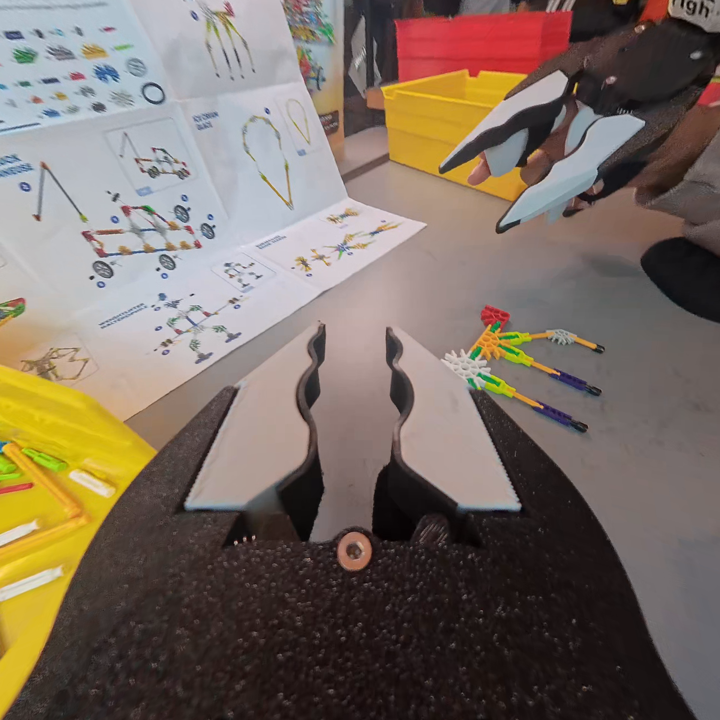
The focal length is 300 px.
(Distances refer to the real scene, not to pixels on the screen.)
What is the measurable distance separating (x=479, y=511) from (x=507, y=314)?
0.244 metres

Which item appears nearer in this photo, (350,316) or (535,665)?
(535,665)

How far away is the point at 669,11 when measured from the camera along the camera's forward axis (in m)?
0.194

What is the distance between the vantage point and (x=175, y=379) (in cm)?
24.8

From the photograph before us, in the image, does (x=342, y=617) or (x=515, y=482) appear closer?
(x=342, y=617)

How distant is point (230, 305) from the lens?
30.8 centimetres

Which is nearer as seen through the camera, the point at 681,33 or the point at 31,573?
the point at 31,573

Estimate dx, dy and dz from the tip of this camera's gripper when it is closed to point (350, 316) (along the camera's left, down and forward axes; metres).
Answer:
(0.009, -0.027, 0.135)

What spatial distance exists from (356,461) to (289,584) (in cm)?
15.1

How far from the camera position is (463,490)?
0.217ft

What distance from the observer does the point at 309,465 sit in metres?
0.071

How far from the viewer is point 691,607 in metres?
0.141

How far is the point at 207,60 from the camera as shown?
11.80 inches

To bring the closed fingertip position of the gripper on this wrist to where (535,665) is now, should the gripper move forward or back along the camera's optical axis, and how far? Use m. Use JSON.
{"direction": "back", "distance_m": 0.112}

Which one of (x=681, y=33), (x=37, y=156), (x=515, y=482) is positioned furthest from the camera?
(x=37, y=156)

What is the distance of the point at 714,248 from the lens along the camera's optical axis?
0.268 m

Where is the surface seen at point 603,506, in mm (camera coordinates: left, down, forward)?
(-138, 83, 171)

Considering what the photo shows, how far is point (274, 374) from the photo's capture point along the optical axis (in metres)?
0.101

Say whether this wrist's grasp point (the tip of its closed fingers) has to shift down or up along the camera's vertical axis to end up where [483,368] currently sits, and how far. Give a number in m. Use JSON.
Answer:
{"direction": "down", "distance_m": 0.021}

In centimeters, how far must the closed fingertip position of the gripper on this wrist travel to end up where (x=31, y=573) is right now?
21.6

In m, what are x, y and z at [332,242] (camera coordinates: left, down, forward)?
(0.034, -0.148, 0.381)

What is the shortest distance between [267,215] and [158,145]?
0.125 m

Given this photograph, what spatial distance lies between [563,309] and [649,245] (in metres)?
0.171

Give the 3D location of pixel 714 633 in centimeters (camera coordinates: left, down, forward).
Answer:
(-15.8, 12.2, 13.5)

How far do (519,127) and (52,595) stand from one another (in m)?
0.412

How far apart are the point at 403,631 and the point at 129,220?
1.268ft

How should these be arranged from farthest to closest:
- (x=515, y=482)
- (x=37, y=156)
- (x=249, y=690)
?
(x=37, y=156)
(x=515, y=482)
(x=249, y=690)
